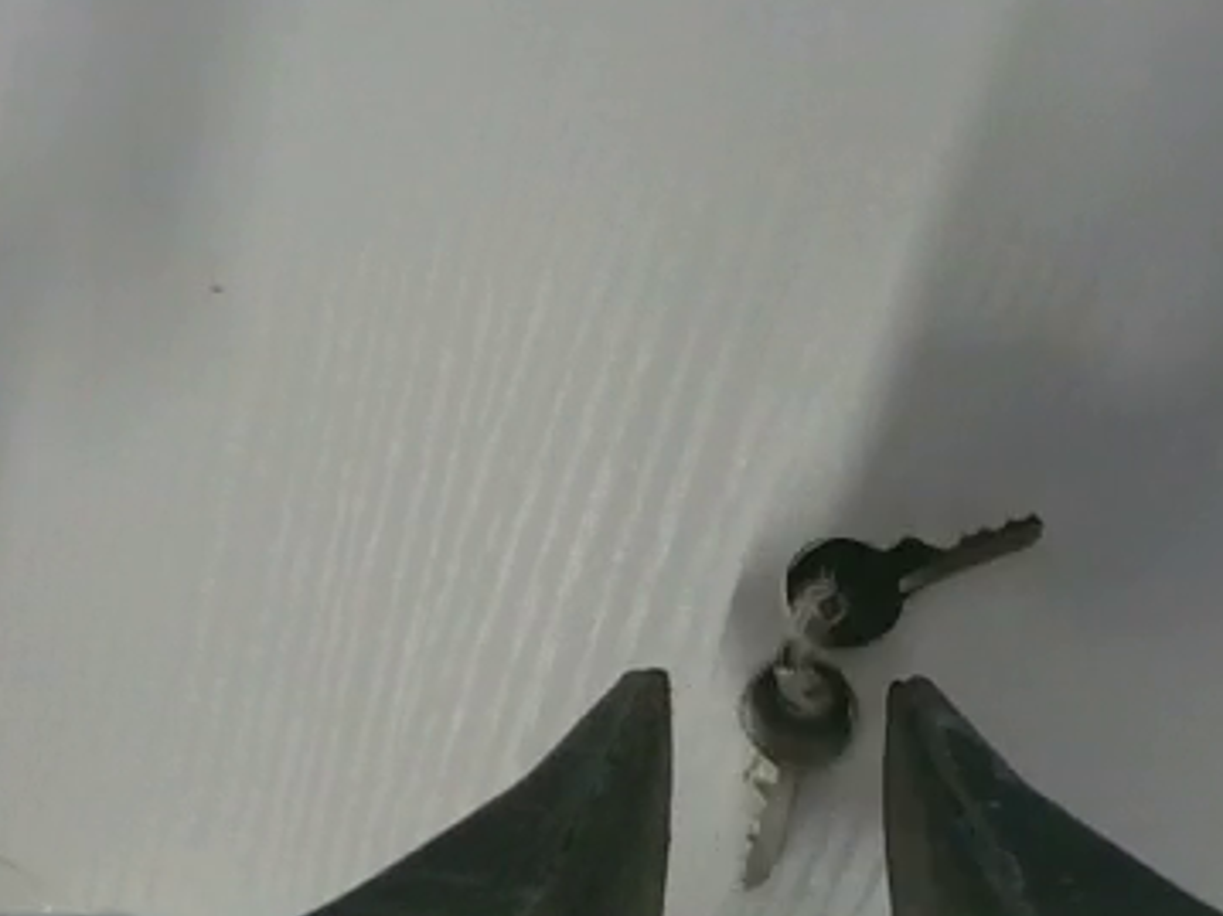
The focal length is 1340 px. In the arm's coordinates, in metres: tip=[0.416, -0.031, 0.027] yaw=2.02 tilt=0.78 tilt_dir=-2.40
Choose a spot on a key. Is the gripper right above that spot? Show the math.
Key: at (853, 583)
Going straight down, the gripper lands at: (820, 670)
Error right in the image ≈ 0.004 m
Error up in the image ≈ 0.011 m
Image right, in the arm's axes = (cos(yaw), sin(yaw)) = (cos(2.02), sin(2.02)) = (-0.434, 0.901)
Image up, in the arm's axes = (-sin(yaw), cos(yaw)) = (-0.901, -0.434)
Move = error right × image right + error up × image up = 0.004 × (-0.434, 0.901) + 0.011 × (-0.901, -0.434) = (-0.012, -0.001) m
Target = tip + move = (0.416, -0.031) + (-0.012, -0.001) = (0.404, -0.032) m
Length of the move = √((-0.012)² + (-0.001)²) = 0.012 m
Lined up (within 0.02 m)? 0.012 < 0.02, so yes
